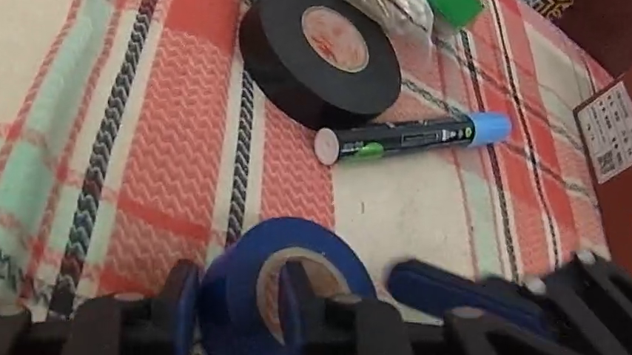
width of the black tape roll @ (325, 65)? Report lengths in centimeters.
7 cm
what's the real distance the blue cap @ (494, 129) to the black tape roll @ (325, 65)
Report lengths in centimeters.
11 cm
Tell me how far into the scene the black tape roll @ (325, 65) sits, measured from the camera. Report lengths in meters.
0.23 m
